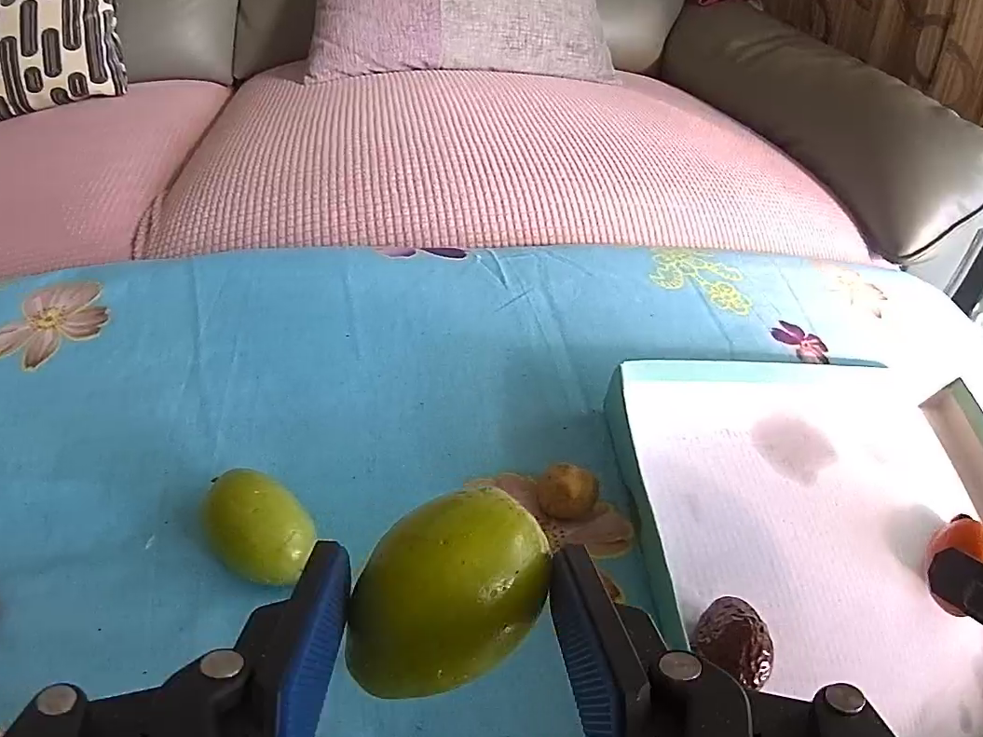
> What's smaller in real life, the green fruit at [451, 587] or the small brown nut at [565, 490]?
small brown nut
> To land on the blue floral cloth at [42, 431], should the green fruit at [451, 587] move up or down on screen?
up
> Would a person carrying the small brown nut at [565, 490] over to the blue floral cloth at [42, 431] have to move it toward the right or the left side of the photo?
left
